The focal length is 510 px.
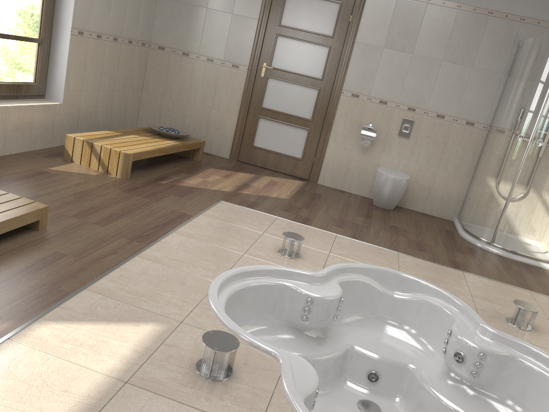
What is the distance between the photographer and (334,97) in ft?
18.2

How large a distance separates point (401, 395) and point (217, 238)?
1.54 metres

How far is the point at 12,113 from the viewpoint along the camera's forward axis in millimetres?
4039

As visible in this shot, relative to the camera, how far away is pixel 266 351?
222 cm

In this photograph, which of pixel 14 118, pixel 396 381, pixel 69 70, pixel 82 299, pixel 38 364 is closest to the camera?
pixel 38 364

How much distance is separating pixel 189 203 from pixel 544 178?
9.98 ft

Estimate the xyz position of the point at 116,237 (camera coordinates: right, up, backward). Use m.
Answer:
(-0.94, -0.19, -3.03)

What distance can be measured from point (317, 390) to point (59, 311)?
1.15 m

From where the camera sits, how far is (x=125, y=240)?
3032mm

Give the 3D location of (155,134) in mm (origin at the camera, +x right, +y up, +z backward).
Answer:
(-1216, 730, -5208)

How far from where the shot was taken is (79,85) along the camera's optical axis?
15.7 ft

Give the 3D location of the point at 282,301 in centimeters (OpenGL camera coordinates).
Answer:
(5, -59, -313)

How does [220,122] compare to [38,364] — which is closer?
[38,364]

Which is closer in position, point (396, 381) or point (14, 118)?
point (396, 381)

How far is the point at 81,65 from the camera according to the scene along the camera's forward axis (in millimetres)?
4745

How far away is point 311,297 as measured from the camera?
3.04 m

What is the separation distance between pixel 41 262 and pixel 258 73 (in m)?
3.75

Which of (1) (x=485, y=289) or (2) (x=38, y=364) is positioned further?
(1) (x=485, y=289)

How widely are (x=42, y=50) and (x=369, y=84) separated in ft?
10.5

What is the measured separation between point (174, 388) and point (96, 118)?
3996 millimetres

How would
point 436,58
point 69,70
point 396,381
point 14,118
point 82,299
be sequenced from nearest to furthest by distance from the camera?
point 82,299 → point 396,381 → point 14,118 → point 69,70 → point 436,58

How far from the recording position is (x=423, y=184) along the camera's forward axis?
5.54 metres

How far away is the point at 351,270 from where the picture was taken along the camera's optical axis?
3.47 meters
